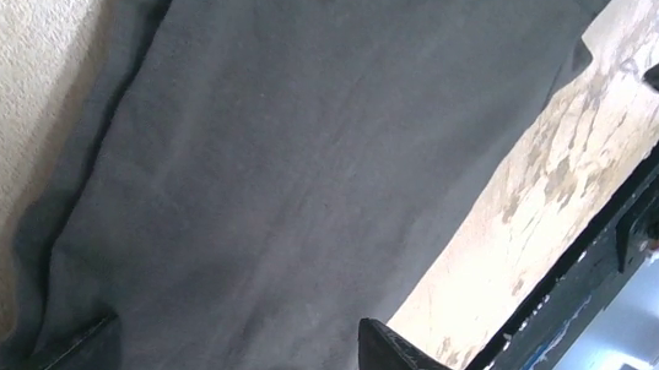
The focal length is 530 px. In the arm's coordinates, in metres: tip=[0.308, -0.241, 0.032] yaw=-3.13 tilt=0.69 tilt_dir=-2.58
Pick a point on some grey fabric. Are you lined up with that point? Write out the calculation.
Grey fabric: at (355, 65)
Where the gripper would land if lowered vertically: (203, 294)
Offset right in the image ≈ 0.055 m
Offset up in the image ≈ 0.062 m
Image right, in the arm's axes = (cos(yaw), sin(yaw)) = (cos(-3.13), sin(-3.13)) = (-1.000, -0.012)
Image up, in the arm's axes = (-sin(yaw), cos(yaw)) = (0.012, -1.000)
Move = offset right × image right + offset up × image up = 0.055 × (-1.000, -0.012) + 0.062 × (0.012, -1.000) = (-0.054, -0.063) m
Target = tip + move = (0.308, -0.241) + (-0.054, -0.063) = (0.254, -0.304) m
Length of the move = √((-0.054)² + (-0.063)²) = 0.083 m
Lined up (within 0.02 m)? 0.083 ≥ 0.02, so no
